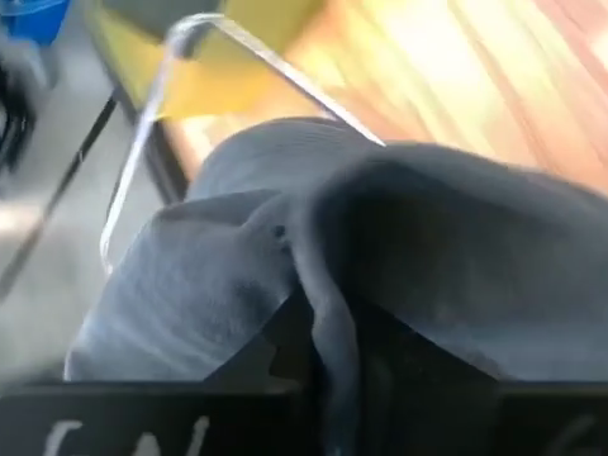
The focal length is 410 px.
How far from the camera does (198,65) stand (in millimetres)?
233

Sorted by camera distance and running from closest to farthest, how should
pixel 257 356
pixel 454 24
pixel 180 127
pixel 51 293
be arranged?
pixel 257 356
pixel 454 24
pixel 180 127
pixel 51 293

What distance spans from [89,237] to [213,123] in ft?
7.622

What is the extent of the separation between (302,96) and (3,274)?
3946 mm

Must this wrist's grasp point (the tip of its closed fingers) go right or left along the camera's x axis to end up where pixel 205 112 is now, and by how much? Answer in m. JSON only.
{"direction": "left", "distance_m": 0.071}

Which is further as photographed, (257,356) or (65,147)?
(65,147)

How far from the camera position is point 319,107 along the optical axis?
0.253 metres

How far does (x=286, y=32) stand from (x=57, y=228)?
2.800 metres

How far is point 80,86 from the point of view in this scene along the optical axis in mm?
2201

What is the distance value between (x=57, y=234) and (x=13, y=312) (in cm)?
120.9

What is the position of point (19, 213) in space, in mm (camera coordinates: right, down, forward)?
(-2112, -109, 2941)

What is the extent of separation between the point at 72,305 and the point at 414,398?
294.6cm

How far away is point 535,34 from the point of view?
18.3 centimetres

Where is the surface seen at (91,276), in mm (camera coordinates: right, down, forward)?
(-1249, 287, 2352)

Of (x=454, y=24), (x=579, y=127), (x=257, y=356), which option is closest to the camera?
(x=257, y=356)

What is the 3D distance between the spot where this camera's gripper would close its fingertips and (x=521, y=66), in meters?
0.152

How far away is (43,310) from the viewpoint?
284.5 centimetres

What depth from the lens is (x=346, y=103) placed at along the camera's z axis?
0.795 ft

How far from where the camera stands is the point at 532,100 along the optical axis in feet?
0.613

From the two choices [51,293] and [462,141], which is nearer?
[462,141]

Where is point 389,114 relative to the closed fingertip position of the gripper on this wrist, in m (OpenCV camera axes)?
(0.041, -0.082, 0.118)

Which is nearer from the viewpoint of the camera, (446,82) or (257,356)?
(257,356)

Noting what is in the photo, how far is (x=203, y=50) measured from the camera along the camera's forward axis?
0.738 ft

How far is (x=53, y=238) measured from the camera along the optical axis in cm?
262.1

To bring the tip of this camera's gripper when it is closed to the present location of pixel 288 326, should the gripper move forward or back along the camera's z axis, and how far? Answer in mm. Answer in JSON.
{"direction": "back", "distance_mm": 32}

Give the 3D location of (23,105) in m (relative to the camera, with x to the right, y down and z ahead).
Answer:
(-1.900, -0.828, 2.686)

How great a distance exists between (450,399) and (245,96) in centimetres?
26.2
